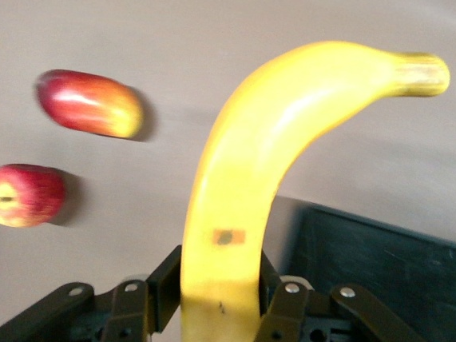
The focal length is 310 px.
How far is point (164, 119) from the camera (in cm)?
36.1
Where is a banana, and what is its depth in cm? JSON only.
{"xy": [309, 89], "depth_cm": 11.3}
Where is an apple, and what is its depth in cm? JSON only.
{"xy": [21, 195], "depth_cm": 31.5}
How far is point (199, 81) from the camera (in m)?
0.357
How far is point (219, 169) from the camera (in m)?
0.115
